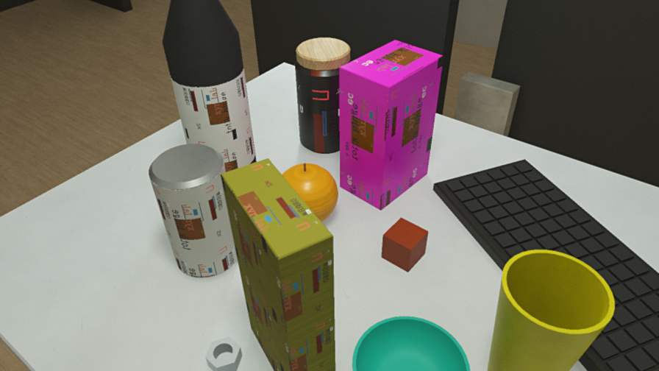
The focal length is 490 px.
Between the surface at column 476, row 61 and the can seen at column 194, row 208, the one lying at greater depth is the surface at column 476, row 61.
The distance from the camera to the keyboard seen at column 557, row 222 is 522 millimetres.
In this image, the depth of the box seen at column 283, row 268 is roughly 278 millimetres.
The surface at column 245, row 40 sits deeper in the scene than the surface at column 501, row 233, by 2292 millimetres.
